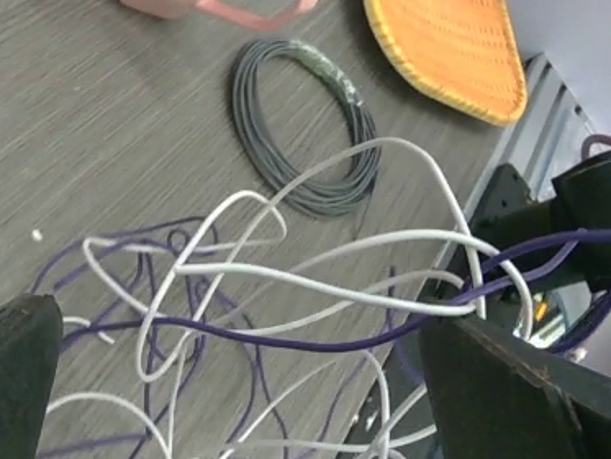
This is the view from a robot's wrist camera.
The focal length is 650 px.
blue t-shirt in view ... False
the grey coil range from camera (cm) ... 42
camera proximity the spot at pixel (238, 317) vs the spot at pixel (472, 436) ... spot at pixel (472, 436)
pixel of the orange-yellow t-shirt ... Orange-yellow t-shirt not visible
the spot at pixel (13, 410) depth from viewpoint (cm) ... 11
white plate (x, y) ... Not in view
